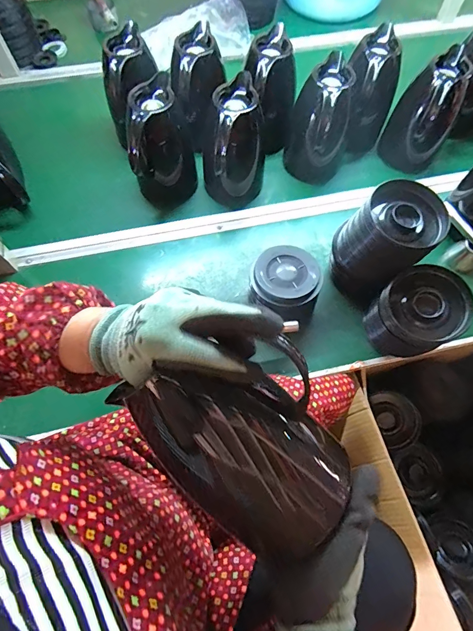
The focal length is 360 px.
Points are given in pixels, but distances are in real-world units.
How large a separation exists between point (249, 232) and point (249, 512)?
1.813 ft

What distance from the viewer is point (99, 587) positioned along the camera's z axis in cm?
25.3

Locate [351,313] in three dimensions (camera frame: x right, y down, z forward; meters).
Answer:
(0.216, -0.005, 0.687)

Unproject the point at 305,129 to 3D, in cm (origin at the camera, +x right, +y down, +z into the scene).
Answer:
(14.2, -38.6, 75.6)

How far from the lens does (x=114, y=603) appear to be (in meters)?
0.252

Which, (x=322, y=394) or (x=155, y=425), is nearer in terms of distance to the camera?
(x=155, y=425)

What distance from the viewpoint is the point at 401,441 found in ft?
2.481

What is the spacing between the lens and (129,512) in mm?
324

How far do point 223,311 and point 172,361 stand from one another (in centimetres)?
5.2

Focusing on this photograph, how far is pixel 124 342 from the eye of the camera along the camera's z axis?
0.285 metres

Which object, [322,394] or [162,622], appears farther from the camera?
[322,394]

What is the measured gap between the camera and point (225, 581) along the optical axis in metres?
0.441

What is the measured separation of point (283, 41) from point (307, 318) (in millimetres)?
545

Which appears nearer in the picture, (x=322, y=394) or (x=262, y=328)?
(x=262, y=328)

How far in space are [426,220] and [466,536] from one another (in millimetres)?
651

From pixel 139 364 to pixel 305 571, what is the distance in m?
0.210

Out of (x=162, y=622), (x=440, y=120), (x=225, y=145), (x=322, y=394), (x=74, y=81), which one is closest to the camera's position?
(x=162, y=622)

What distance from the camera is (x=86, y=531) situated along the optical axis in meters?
0.272

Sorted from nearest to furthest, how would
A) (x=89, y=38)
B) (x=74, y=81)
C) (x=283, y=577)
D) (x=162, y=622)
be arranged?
(x=162, y=622), (x=283, y=577), (x=74, y=81), (x=89, y=38)

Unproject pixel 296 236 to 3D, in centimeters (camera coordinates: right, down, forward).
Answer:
(12.3, -16.3, 75.4)

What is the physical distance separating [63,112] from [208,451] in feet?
2.897

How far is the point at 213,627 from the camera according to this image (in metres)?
0.398

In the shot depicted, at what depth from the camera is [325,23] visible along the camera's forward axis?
1072 mm
